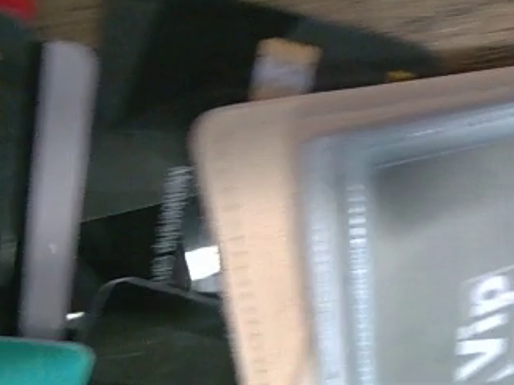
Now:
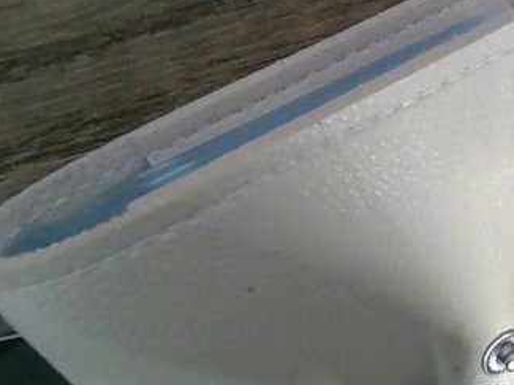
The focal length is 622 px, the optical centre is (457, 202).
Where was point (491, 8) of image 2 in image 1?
out of view
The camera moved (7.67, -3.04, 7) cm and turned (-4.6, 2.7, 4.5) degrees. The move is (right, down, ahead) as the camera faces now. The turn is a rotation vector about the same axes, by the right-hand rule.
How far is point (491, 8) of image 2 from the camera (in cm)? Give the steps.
In image 1: out of view, so can't triangulate
Depth by eye: about 8.9 cm
